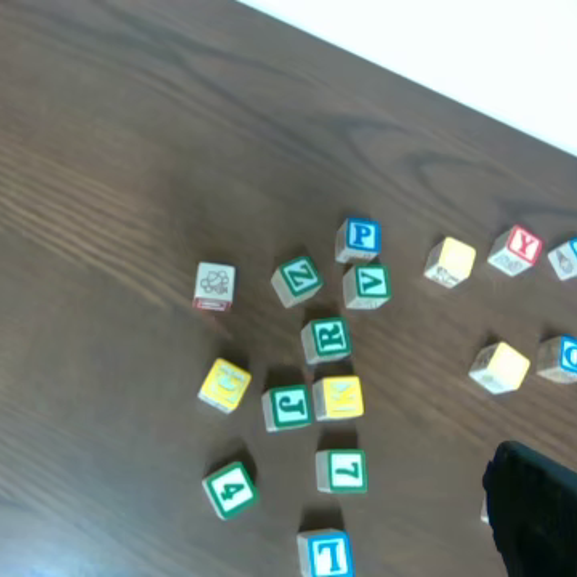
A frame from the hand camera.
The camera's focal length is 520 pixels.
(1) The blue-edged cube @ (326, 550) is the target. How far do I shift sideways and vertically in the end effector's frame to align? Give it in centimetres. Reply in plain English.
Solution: Aligning the claw with the blue-edged cube @ (326, 550) in the gripper's own frame takes 6.8 cm to the right and 25.6 cm down.
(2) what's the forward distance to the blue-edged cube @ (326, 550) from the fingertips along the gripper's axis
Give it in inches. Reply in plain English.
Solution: For the fingertips to be even with the blue-edged cube @ (326, 550), the arm must advance 7.0 in.
